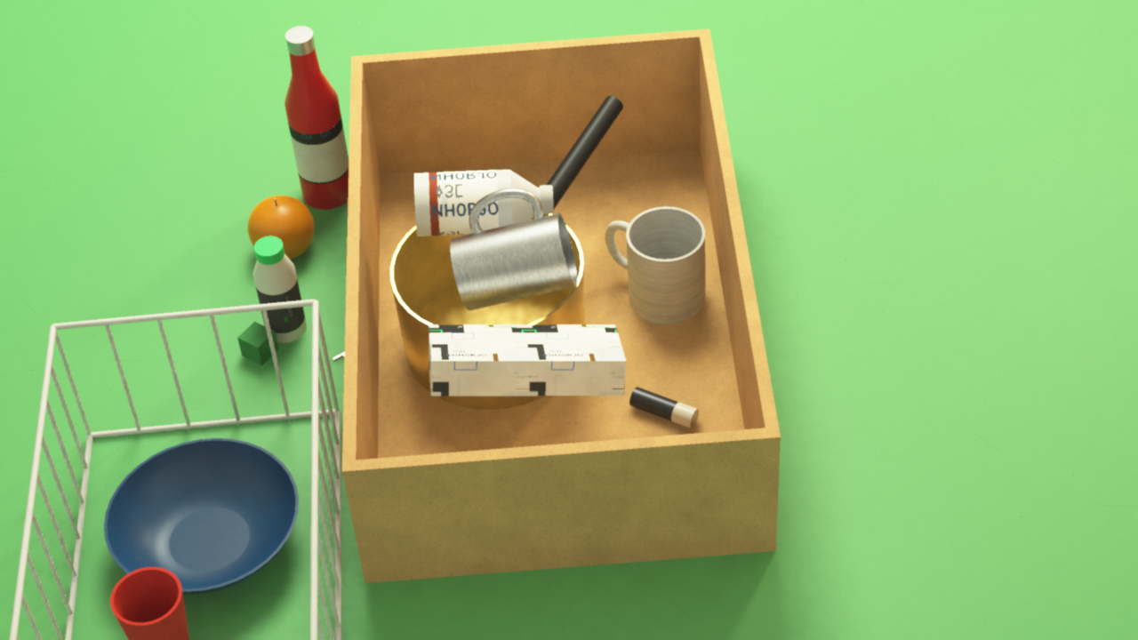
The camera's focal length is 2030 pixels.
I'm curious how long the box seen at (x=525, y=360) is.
0.6 ft
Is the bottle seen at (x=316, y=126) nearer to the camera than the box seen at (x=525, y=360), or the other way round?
the box
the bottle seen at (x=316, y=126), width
0.2 ft
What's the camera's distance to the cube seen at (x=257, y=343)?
7.1 ft
